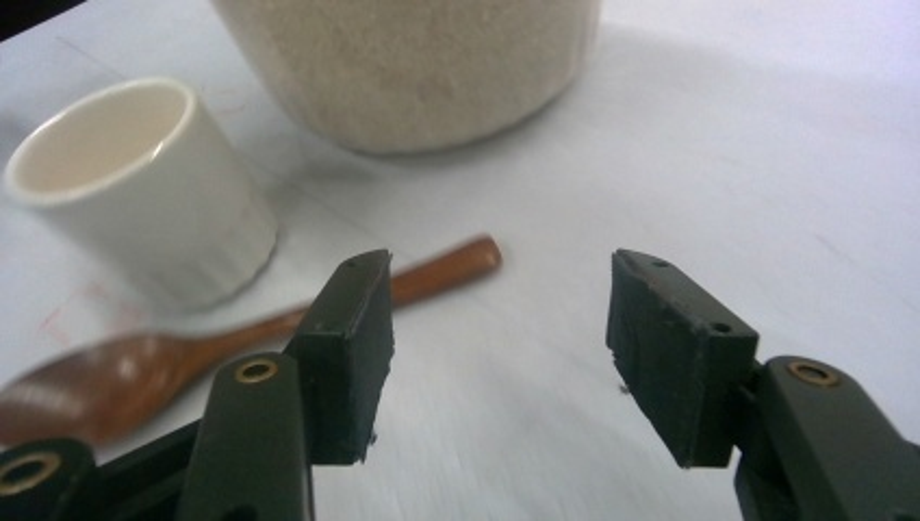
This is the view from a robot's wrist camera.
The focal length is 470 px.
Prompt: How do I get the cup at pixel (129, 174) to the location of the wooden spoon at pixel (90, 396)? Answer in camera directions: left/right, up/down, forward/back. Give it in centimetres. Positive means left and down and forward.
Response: (3.0, 7.3, 2.3)

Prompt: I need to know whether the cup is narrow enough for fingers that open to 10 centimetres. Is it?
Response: yes

